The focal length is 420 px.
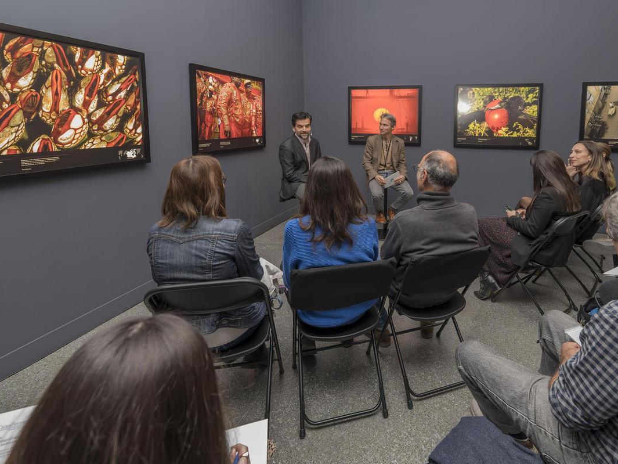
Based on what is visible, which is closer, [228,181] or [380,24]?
[228,181]

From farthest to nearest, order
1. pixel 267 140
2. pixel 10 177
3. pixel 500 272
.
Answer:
pixel 267 140 → pixel 500 272 → pixel 10 177

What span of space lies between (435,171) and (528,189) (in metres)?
4.31

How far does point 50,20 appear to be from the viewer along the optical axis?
2743 mm

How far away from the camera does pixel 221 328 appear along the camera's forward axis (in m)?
2.08

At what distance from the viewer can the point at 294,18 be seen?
6.38 meters

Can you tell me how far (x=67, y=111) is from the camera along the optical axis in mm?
2846

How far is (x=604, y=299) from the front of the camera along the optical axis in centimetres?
211

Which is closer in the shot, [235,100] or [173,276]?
[173,276]

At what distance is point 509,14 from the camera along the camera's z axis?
5.68 metres

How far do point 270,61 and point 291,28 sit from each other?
94 centimetres

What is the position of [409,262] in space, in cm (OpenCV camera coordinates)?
(52, 16, 217)

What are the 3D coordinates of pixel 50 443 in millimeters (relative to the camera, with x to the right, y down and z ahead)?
(-349, 285, 573)

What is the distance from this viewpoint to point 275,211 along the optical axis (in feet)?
20.4

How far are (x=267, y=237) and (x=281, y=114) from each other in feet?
6.21

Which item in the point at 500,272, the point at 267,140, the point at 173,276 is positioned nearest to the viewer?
the point at 173,276

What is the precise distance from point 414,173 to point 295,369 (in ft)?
15.5

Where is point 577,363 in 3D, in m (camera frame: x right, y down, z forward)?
(0.77, 0.37, 1.18)

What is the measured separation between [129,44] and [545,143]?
5385 millimetres

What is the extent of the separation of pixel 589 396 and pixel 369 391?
1462 millimetres

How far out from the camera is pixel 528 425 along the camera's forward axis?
1.44 meters

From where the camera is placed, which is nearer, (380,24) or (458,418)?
(458,418)

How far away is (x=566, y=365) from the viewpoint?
4.09 ft
